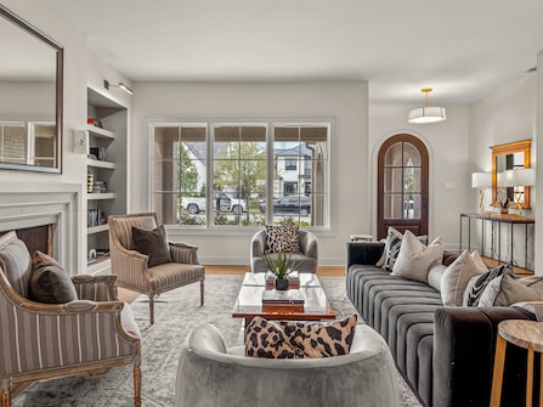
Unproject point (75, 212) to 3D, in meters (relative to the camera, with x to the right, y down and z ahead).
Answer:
(-1.94, 0.08, 4.11)

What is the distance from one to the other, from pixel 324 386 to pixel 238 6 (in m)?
3.45

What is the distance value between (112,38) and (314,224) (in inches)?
148

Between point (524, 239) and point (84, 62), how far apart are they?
635cm

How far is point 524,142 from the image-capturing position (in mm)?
6213

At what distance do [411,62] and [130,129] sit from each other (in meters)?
4.11

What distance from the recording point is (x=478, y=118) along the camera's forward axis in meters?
7.72

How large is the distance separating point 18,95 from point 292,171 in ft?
13.0

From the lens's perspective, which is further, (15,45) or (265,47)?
(265,47)

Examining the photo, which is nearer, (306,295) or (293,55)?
(306,295)

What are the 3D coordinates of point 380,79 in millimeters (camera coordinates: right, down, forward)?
(1609, -1828, 6165)

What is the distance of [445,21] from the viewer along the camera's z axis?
13.5ft

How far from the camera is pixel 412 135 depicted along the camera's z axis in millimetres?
8030

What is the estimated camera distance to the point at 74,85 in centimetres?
428

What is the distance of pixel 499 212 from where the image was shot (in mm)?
6671

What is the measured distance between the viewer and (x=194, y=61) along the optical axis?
530cm

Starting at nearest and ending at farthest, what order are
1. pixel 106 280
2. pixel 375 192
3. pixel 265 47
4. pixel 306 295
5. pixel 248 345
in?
1. pixel 248 345
2. pixel 106 280
3. pixel 306 295
4. pixel 265 47
5. pixel 375 192

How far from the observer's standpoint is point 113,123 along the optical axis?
20.4 ft

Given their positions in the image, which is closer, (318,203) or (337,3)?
(337,3)

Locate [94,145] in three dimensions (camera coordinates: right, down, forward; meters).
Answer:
(-2.62, -0.86, 6.11)

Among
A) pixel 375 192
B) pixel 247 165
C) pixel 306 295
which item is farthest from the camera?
pixel 375 192

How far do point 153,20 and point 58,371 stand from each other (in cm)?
328

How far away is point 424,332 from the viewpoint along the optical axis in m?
2.23
